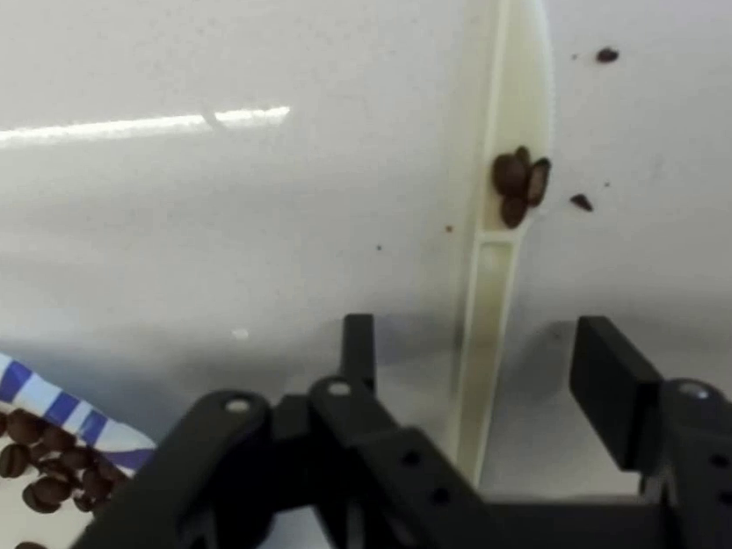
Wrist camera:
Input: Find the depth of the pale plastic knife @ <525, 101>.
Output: 15.2 centimeters
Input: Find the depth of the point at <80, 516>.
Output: 19.0 centimeters
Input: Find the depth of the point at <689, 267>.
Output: 17.0 centimeters
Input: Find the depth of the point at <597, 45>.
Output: 14.8 centimeters
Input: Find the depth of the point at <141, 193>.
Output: 15.7 centimeters
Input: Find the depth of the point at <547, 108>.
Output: 15.2 centimeters
